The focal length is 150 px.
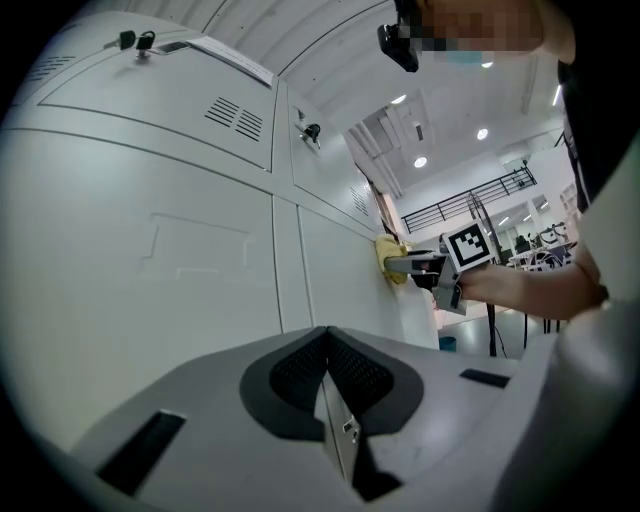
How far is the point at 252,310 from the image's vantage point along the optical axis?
0.297 ft

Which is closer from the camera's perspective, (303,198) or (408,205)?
(303,198)

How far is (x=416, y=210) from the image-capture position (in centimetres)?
466.8

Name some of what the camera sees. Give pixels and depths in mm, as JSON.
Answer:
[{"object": "cloth", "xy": [384, 247], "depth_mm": 312}]

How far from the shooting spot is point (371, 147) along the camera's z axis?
3403mm

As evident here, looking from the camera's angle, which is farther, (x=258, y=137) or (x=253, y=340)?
(x=258, y=137)

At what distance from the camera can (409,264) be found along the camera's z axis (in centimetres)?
25.7

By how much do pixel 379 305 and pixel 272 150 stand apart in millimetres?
286

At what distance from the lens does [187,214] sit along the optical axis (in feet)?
0.243

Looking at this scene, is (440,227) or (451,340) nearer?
(451,340)

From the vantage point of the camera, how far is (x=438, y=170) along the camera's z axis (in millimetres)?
4082

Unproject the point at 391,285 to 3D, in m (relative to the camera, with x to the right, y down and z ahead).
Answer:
(0.167, 0.073, 0.345)

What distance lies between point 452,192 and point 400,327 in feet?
19.106

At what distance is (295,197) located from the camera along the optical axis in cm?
16.2

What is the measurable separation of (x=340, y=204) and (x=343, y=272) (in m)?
0.126

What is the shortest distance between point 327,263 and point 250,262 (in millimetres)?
89

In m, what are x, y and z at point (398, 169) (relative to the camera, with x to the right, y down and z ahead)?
(2.494, -2.833, 4.273)

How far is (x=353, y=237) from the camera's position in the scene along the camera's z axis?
24.8 centimetres
